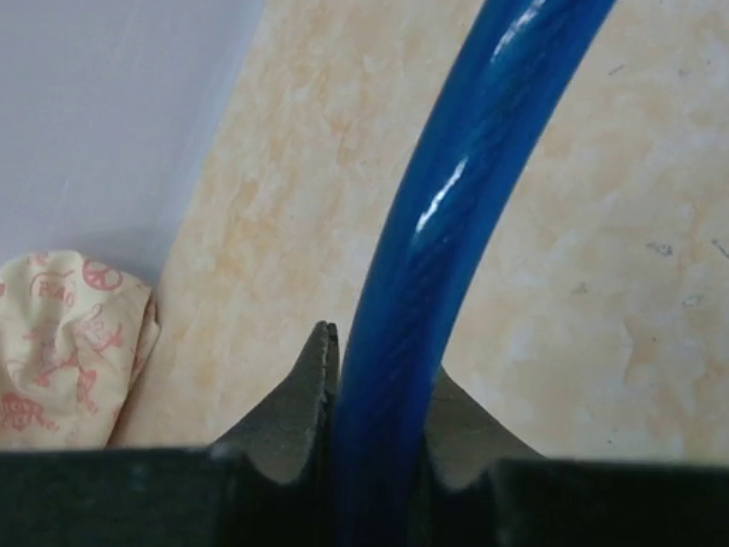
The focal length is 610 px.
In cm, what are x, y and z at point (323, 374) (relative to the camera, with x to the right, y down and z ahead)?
(-0.7, 1.8, 10.9)

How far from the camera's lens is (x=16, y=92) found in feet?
1.491

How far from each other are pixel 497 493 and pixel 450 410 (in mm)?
52

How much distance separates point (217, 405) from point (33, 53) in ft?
0.969

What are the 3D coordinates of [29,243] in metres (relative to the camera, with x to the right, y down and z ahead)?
(-0.267, -0.024, 0.488)

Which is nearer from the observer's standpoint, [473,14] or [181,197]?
[473,14]

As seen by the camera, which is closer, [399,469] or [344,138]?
[399,469]

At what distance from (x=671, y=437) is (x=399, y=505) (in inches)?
7.31

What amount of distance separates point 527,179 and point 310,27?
0.249 metres

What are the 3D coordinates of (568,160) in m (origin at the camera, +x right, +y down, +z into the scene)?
(0.097, -0.054, 0.288)

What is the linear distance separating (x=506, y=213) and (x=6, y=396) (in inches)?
15.82

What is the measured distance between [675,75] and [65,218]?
0.451 meters

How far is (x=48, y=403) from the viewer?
19.30 inches

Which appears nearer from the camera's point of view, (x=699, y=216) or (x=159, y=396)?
(x=699, y=216)

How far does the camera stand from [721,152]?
0.241 metres

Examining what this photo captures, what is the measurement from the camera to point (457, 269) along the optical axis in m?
0.077

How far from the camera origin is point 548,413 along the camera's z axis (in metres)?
0.267

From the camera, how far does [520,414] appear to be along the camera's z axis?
0.275 meters

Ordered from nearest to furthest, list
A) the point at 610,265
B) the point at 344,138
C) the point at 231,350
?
the point at 610,265 → the point at 344,138 → the point at 231,350

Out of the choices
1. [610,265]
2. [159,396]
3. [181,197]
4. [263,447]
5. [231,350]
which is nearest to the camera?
[263,447]

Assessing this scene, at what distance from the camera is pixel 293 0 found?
0.494 m

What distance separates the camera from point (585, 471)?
3.4 cm

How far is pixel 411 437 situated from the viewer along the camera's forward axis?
0.274ft
